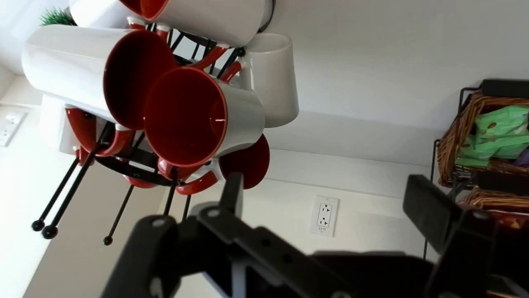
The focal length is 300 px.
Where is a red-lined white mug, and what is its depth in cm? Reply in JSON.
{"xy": [204, 115], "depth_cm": 34.4}
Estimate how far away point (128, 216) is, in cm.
91.0
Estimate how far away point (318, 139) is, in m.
0.86
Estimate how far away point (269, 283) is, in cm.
8.2
